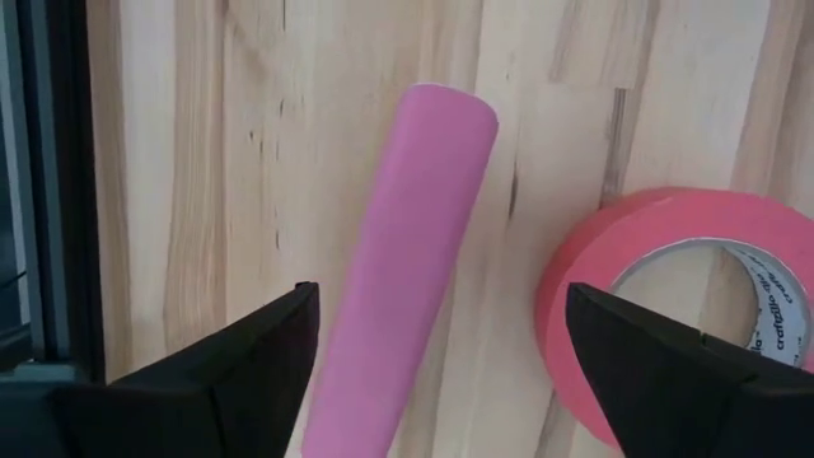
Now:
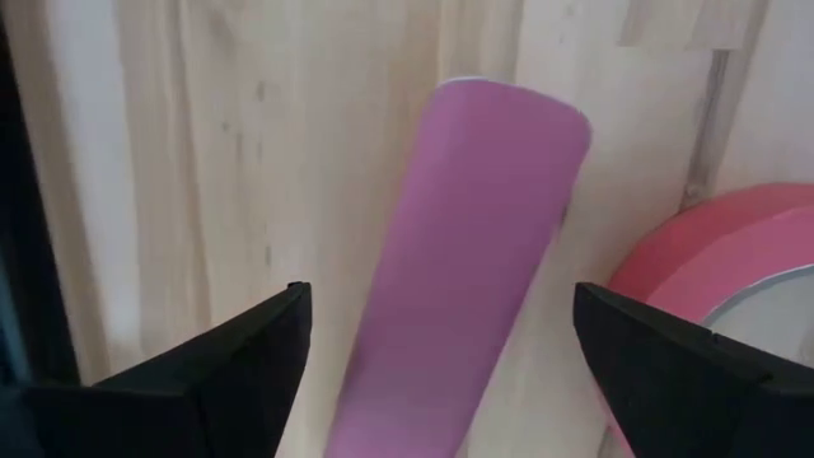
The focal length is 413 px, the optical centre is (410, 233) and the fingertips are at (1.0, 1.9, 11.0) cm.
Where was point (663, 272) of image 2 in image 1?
[581, 247]
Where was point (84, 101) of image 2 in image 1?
[141, 114]
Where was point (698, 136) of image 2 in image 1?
[609, 152]
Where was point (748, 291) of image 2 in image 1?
[643, 261]
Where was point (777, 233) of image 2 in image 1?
[660, 215]
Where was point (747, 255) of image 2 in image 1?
[640, 231]
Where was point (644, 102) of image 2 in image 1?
[569, 125]
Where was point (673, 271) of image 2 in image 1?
[587, 245]
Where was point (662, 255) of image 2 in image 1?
[583, 236]
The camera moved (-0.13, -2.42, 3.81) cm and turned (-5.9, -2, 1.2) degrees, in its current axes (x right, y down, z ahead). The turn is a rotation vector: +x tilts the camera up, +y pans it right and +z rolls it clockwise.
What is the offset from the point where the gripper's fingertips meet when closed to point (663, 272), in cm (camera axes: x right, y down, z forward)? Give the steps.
Same point in image 1: (581, 247)
Lens distortion: small
Corrected for the turn = (581, 247) rotated by (5.9, 2, -1.2) degrees = (598, 201)
Shift in y = 201 − 272 = -71 px
Pixels from centre = 201 − 233 = -32 px
Depth = (focal length × move down − pixels from centre × move ahead) ÷ shift = (413 × (-2.42) − (-32) × 3.81) ÷ (-71) = (-999.46 − (-121.92)) ÷ (-71) = -877.54 ÷ (-71) = 12.4 cm
Right of the camera = (x − centre x) × depth ÷ focal length = (663 − 410) × 12.4 ÷ 413 = 7.6 cm
Down from the camera = (y − centre y) × depth ÷ focal length = (272 − 233) × 12.4 ÷ 413 = 1.2 cm
From the fingertips = (right, down, depth) − fingertips = (7.6, 1.2, 12.4) − (1.0, 1.9, 11.0) = (6.6, -0.7, 1.4) cm
Between the fingers? no
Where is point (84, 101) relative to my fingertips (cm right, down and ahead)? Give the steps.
Same point in image 1: (141, 114)
Lens distortion: small
Corrected for the turn = (141, 114) rotated by (5.9, 2, -1.2) degrees = (149, 75)
Shift in x = 149 − 84 = 65 px
Pixels from centre = 149 − 410 = -261 px
Depth = (focal length × move right − pixels from centre × move ahead) ÷ shift = (413 × (-0.13) − (-261) × 3.81) ÷ 65 = (-53.69 − (-994.41)) ÷ 65 = 940.72 ÷ 65 = 14.5 cm
Right of the camera ≈ -11.6 cm
Down from the camera ≈ -4.7 cm
From the fingertips = (right, down, depth) − fingertips = (-11.6, -4.7, 14.5) − (1.0, 1.9, 11.0) = (-12.6, -6.6, 3.5) cm
Between the fingers? no
